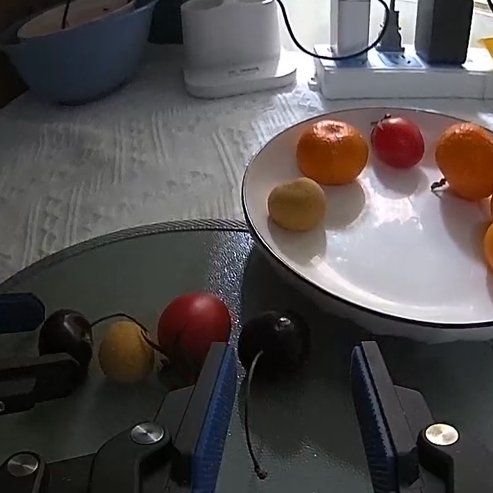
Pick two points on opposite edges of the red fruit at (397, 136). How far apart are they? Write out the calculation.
Physical size ≈ 3.3 cm
Opposite edges: (397, 116), (397, 169)
Size in pixels = 169 − 116 = 53 px
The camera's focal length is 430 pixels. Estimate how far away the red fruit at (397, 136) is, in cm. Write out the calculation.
Distance from the camera = focal length × physical size ÷ size in pixels = 430 × 3.3 ÷ 53 = 26.8 cm
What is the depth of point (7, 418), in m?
0.146
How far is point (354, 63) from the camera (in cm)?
33.6
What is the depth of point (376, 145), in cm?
25.6
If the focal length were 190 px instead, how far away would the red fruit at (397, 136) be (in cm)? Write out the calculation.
Distance from the camera = focal length × physical size ÷ size in pixels = 190 × 3.3 ÷ 53 = 11.8 cm
